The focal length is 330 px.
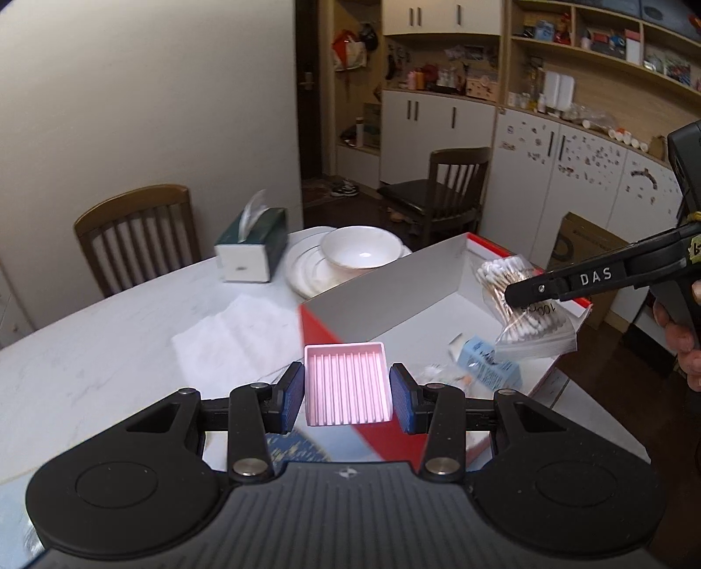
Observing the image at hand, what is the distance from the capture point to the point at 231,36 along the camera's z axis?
33.33 inches

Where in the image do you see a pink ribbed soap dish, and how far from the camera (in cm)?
(347,385), 15.7 cm

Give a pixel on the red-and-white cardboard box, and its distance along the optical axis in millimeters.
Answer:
(394, 280), 401 millimeters

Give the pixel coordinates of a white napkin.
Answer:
(237,337)

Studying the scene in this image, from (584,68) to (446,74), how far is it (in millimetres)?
1085

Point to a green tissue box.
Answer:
[254, 250]

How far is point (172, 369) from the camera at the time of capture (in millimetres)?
383

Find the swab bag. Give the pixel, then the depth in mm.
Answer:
[522, 315], 221 mm

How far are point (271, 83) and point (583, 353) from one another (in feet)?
6.238

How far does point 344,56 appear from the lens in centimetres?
236.9

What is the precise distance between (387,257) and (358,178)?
2.638 m

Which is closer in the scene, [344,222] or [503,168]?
[503,168]

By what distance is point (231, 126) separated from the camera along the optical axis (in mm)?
1050

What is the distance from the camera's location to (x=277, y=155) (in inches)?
48.54

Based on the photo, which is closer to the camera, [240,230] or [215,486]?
[215,486]

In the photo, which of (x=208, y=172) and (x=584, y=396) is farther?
(x=208, y=172)

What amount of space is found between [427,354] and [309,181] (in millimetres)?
2975

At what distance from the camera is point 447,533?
1.62 inches

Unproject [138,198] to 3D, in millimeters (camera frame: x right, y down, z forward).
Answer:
(-708, -316, 919)

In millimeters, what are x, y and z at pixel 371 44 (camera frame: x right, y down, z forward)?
(212, -2194, 2315)

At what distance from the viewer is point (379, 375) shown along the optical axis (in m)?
0.160

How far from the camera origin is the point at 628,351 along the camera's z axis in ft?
4.393

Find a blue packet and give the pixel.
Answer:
(489,363)
